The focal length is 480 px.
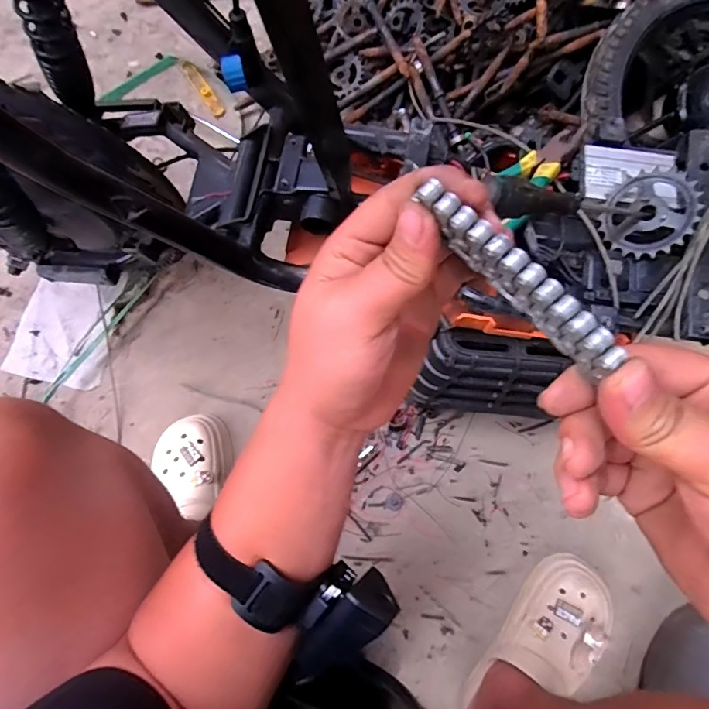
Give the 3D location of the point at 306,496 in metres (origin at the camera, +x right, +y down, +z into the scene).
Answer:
(-0.026, 0.077, 0.257)

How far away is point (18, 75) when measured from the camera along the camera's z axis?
3.230 feet

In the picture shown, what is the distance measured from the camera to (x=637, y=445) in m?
0.175

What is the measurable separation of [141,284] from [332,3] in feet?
2.163

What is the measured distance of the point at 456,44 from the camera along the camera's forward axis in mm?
832

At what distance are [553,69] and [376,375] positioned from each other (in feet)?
2.807

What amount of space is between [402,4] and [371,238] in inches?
34.68

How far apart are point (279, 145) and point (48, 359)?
22.88 inches

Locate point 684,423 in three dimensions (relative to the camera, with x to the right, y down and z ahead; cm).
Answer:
(11.6, 2.4, 16.8)

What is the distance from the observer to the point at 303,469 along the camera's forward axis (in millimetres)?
251

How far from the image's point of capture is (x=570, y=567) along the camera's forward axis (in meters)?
0.647

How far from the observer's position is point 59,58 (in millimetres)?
528

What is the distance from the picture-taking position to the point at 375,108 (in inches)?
34.98

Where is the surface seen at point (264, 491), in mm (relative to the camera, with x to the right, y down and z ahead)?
(-49, 74, 257)

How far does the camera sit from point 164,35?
1017 millimetres

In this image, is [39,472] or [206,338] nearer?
[39,472]

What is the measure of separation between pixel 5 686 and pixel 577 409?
0.333 meters

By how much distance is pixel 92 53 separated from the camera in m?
1.034

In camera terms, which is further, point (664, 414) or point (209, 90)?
point (209, 90)

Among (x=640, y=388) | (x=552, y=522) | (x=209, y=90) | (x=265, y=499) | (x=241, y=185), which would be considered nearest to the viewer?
(x=640, y=388)

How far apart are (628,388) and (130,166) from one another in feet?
1.896

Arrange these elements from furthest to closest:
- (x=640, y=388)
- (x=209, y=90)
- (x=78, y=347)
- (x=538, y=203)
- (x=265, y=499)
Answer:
1. (x=209, y=90)
2. (x=78, y=347)
3. (x=538, y=203)
4. (x=265, y=499)
5. (x=640, y=388)

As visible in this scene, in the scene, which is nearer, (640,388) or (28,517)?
(640,388)
